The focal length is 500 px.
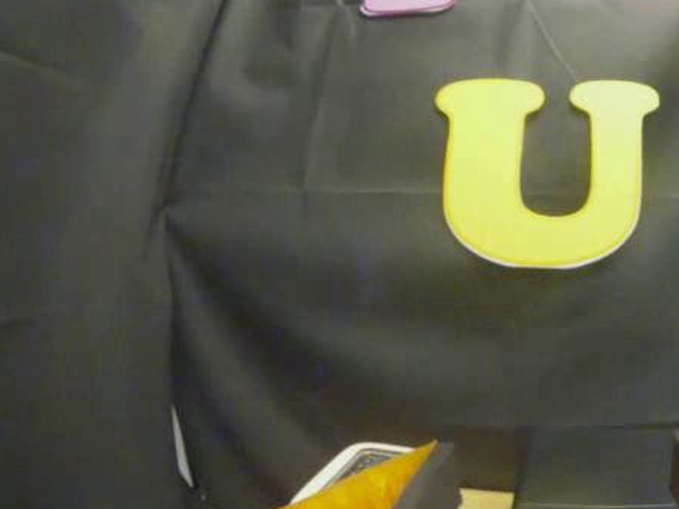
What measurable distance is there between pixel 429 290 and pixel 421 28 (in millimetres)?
531

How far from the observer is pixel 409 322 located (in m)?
0.774

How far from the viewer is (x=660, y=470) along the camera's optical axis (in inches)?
16.08

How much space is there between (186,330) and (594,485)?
753 millimetres

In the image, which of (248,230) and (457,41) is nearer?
(457,41)

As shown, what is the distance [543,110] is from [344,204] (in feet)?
1.229

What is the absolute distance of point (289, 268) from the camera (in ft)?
2.806

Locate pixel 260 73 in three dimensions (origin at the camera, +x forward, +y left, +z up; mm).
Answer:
(891, 182, 381)

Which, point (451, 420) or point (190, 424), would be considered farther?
point (190, 424)

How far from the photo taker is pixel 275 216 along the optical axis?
2.828 feet

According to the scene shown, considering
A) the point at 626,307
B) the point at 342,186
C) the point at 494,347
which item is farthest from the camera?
the point at 342,186

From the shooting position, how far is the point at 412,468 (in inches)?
5.37

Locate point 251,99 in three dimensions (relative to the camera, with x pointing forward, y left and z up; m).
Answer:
(0.886, 0.189, 0.318)

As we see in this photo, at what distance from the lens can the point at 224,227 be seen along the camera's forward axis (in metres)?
0.890

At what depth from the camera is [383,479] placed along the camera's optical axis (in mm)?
131

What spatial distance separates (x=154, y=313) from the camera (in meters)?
0.838

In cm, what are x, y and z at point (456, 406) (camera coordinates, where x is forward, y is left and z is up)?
(75.1, -17.5, -28.5)

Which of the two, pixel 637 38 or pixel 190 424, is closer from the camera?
pixel 637 38

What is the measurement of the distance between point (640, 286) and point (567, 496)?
0.397 meters

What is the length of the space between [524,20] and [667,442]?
0.809 metres

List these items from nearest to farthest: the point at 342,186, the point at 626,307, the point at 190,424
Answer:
1. the point at 626,307
2. the point at 342,186
3. the point at 190,424

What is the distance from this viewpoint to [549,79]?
27.65 inches

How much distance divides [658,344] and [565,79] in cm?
52.0
